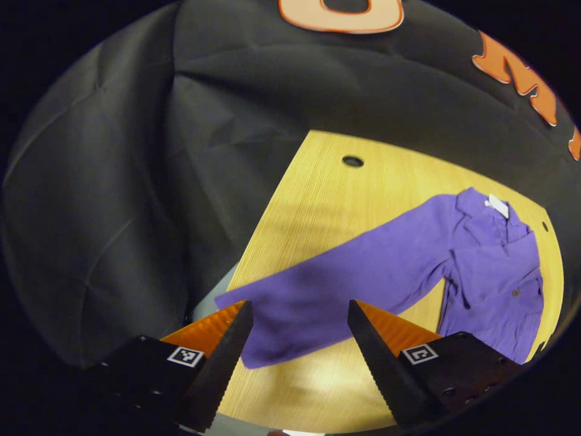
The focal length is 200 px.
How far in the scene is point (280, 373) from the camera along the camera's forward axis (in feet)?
0.603

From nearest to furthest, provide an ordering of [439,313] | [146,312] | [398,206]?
[439,313] → [398,206] → [146,312]

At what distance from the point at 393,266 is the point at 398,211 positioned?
0.139 metres

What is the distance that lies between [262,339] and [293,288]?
94 mm

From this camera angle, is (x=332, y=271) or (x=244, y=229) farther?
(x=244, y=229)

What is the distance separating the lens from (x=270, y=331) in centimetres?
22.6

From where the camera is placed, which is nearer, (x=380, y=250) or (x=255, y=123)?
(x=380, y=250)

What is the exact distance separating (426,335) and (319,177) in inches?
15.53

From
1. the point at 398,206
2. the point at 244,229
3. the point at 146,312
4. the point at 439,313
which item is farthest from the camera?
the point at 244,229

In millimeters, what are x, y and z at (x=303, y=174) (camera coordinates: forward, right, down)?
(436, 27, -109)

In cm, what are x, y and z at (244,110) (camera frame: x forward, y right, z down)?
(52.7, -14.4, -37.8)

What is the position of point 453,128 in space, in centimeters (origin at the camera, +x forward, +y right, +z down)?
(35.9, 44.0, -28.4)

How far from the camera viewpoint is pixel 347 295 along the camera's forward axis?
26.0 centimetres

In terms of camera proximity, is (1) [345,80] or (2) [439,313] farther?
(1) [345,80]

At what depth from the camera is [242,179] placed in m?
0.742

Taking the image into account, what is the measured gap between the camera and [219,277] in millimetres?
956

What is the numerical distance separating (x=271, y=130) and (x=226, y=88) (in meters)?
0.218

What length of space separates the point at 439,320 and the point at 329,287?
0.664ft

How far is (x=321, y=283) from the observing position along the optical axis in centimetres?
27.3

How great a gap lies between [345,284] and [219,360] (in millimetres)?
236

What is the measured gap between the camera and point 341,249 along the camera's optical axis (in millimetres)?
307

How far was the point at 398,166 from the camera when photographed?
17.96 inches

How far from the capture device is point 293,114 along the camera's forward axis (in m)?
0.519
